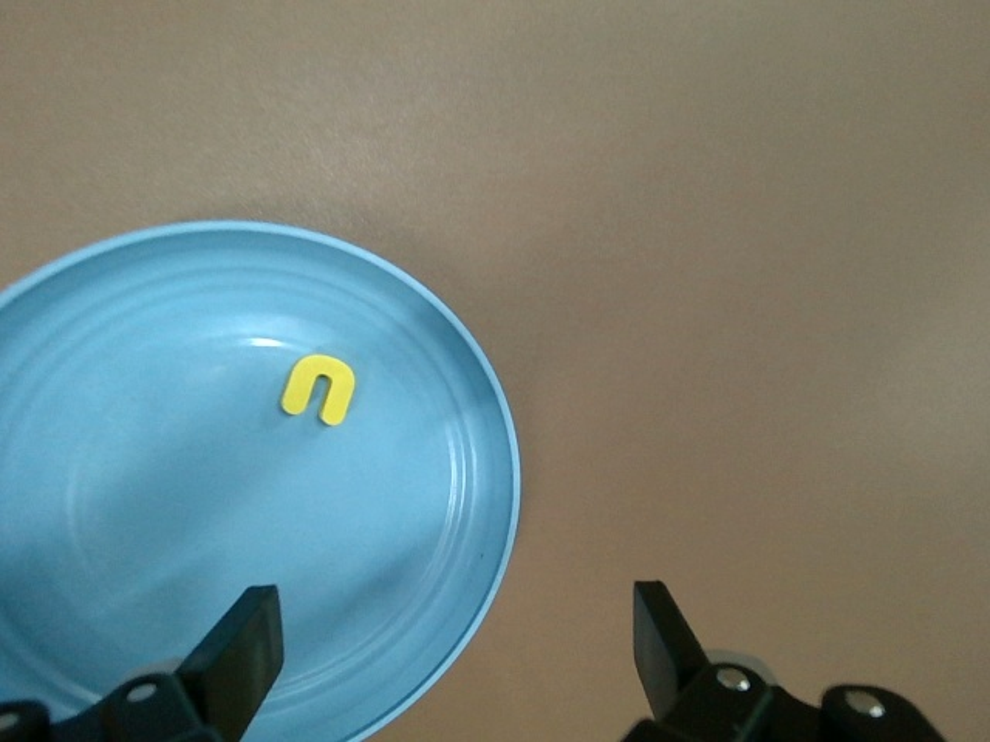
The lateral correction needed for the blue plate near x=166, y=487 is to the left.
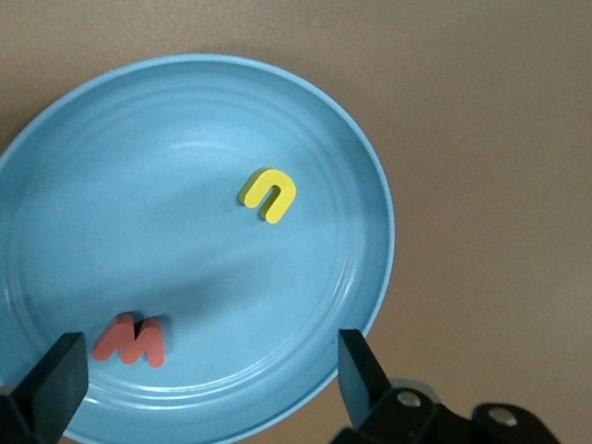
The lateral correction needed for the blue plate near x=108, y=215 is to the left.
